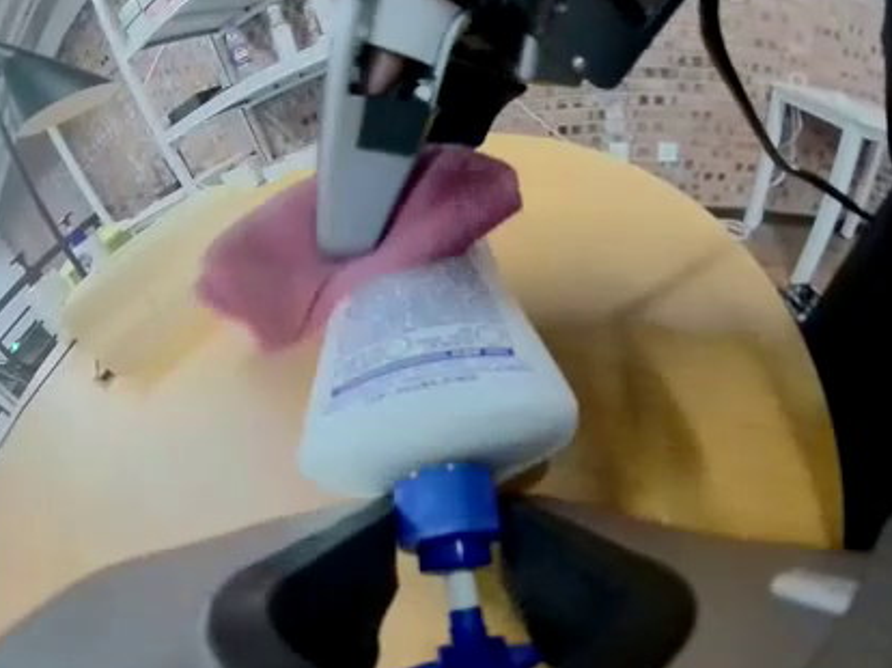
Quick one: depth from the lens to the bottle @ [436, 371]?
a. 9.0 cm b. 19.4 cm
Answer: a.
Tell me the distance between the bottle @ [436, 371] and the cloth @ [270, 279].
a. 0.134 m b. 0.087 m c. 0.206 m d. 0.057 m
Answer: b.
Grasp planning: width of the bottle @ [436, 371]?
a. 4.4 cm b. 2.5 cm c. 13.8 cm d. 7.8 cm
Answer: d.
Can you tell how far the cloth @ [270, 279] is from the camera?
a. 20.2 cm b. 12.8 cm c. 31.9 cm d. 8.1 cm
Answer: b.
